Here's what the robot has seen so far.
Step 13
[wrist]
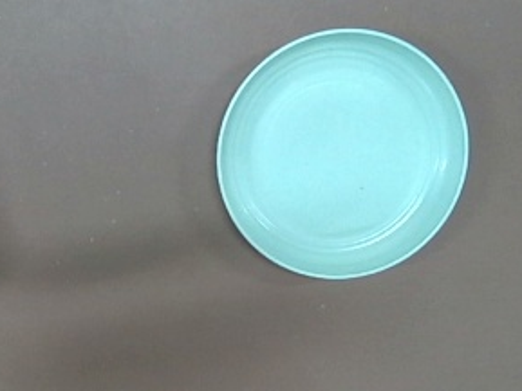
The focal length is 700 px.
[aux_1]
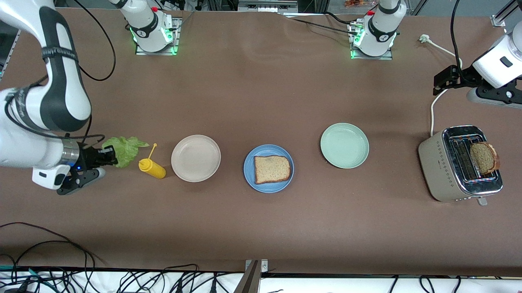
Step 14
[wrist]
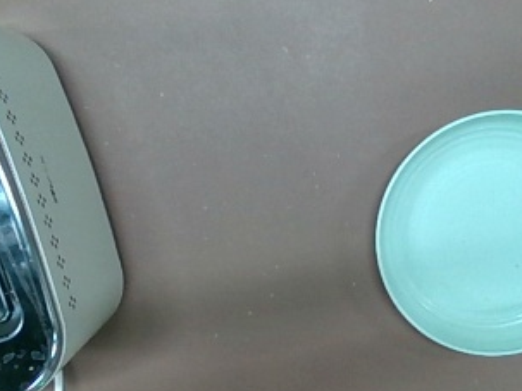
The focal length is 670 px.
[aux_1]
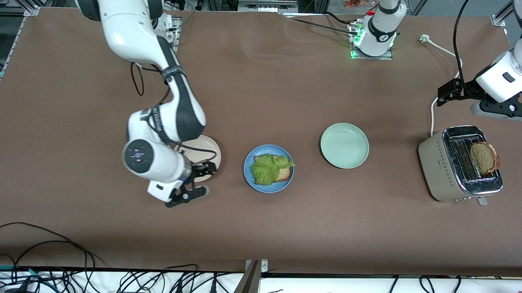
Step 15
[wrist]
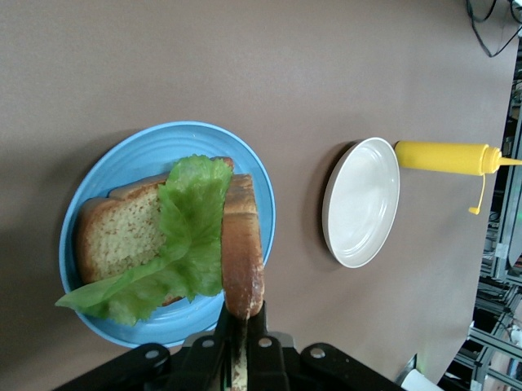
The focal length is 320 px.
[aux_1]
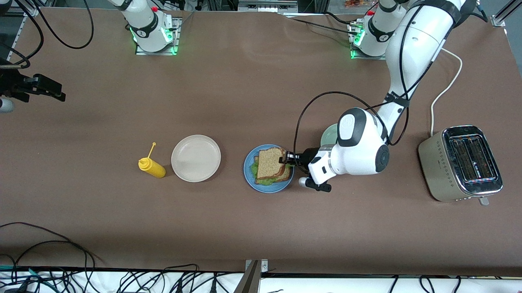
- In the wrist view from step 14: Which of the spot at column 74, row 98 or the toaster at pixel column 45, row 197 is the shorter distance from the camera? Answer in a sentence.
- Between the spot at column 74, row 98 and the toaster at pixel column 45, row 197, the one closer to the camera is the toaster at pixel column 45, row 197.
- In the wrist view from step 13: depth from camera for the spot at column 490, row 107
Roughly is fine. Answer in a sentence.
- Along the camera's viewing axis, the spot at column 490, row 107 is 61 cm out.
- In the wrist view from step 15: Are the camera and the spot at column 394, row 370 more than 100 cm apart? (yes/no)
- No.
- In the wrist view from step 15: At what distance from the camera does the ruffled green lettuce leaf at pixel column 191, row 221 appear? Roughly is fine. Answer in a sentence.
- The distance between the camera and the ruffled green lettuce leaf at pixel column 191, row 221 comes out to 25 cm.
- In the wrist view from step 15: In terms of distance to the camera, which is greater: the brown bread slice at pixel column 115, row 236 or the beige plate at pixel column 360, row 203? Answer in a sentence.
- Out of the brown bread slice at pixel column 115, row 236 and the beige plate at pixel column 360, row 203, the one further from the camera is the beige plate.
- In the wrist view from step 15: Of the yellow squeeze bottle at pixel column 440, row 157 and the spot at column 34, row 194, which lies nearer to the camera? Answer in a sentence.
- Between the yellow squeeze bottle at pixel column 440, row 157 and the spot at column 34, row 194, the one that comes first in depth is the spot at column 34, row 194.
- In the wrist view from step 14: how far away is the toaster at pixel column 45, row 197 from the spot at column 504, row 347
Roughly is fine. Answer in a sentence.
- Measured point to point, the spot at column 504, row 347 and the toaster at pixel column 45, row 197 are 38 cm apart.
